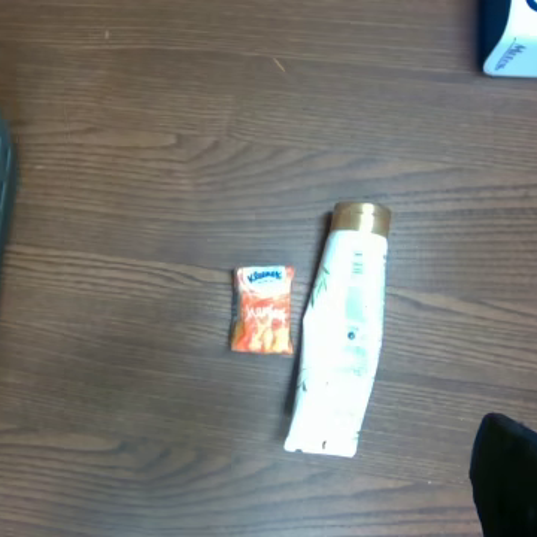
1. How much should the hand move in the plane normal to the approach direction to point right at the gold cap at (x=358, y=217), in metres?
0.126 m right, 0.067 m down
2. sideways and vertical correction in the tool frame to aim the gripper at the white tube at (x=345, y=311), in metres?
0.112 m right, 0.133 m down
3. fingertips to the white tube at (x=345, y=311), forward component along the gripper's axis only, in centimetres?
27.2 cm
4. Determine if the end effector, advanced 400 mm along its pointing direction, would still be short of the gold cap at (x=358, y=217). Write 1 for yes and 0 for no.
0
